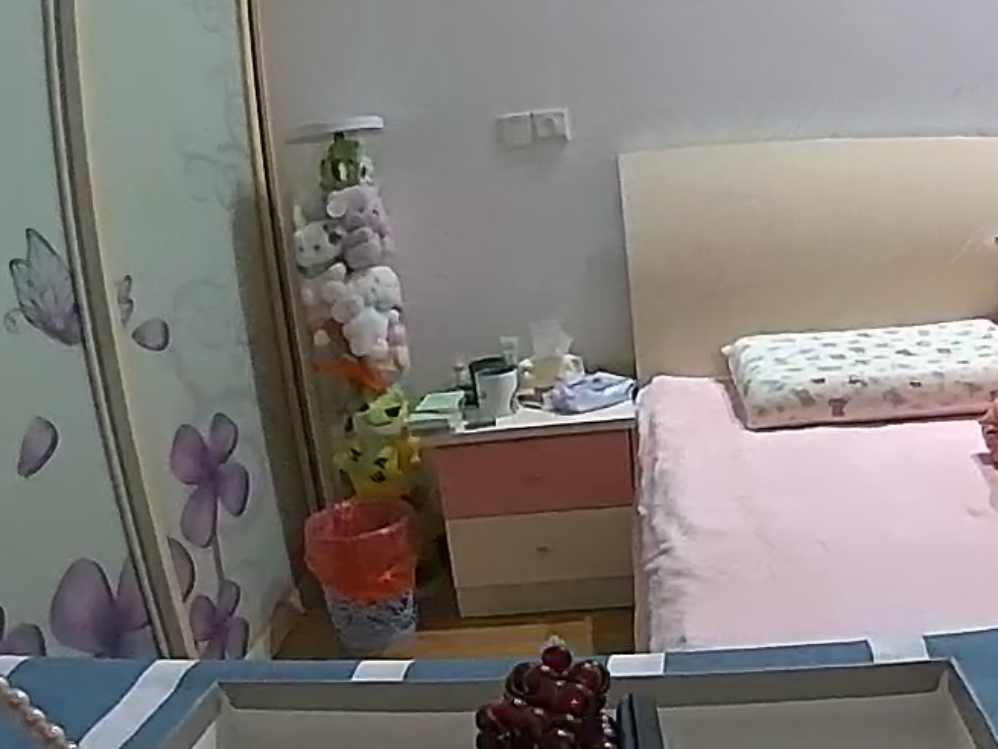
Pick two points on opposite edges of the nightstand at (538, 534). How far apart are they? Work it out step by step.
Real size ≈ 46.6 cm
Opposite edges: (528, 407), (544, 609)
Size in the image = sqrt((544 - 528)^2 + (609 - 407)^2) = 203 px
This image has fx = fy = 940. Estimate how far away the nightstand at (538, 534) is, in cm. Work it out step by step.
Depth = focal length * real size / size in the image = 940 * 46.6 / 203 = 215.8 cm
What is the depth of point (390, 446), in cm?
218.1
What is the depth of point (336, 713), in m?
0.397
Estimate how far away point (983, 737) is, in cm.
32.0
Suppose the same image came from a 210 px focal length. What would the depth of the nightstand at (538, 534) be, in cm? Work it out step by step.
Depth = focal length * real size / size in the image = 210 * 46.6 / 203 = 48.2 cm
